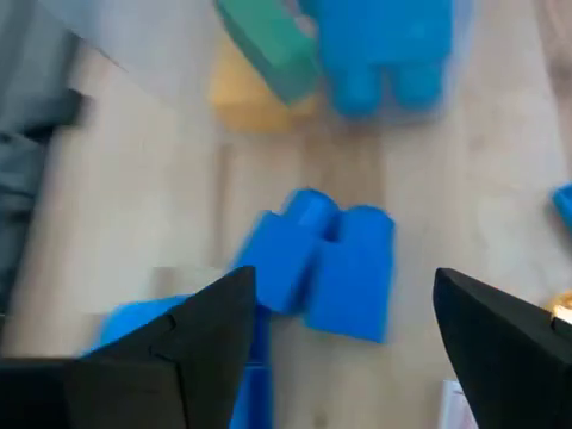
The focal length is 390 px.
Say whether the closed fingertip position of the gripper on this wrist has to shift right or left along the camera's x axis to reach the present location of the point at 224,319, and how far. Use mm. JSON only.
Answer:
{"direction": "left", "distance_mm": 30}

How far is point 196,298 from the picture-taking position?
8.4 cm

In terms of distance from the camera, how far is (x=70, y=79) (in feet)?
1.058

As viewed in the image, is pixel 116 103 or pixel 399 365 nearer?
pixel 399 365

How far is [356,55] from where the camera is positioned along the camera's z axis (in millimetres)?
185

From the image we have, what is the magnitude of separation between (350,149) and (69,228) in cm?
19.5

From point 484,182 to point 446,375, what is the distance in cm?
9.3

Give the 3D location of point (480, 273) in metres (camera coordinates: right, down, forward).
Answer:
(0.090, 0.027, 0.173)

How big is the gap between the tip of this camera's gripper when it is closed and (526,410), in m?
0.052

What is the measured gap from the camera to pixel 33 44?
1.145ft

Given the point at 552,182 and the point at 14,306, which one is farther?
the point at 14,306

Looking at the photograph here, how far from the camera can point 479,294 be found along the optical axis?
8.3 cm

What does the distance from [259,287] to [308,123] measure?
0.342ft

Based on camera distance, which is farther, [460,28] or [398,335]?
[460,28]

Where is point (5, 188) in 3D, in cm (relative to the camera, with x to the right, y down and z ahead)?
(-20.5, -1.9, 29.5)

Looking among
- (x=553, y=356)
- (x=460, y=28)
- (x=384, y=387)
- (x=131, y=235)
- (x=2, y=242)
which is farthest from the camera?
(x=2, y=242)

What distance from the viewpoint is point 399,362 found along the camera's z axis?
0.173 metres

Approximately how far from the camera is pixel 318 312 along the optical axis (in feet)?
0.527

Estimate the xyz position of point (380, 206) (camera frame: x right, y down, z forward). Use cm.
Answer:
(5.0, -0.4, 20.0)

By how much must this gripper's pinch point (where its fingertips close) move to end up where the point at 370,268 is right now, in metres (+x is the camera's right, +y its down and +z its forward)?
(0.018, 0.004, 0.053)

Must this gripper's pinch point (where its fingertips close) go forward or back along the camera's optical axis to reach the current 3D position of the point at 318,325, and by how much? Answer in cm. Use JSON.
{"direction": "forward", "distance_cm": 5.1}

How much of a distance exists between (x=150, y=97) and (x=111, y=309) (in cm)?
14.9

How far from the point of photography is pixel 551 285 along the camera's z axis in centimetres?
16.2

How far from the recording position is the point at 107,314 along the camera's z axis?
23.6cm

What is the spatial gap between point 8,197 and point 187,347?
29.4cm

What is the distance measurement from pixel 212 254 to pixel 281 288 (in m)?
0.068

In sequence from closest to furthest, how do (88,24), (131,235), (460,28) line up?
1. (460,28)
2. (131,235)
3. (88,24)
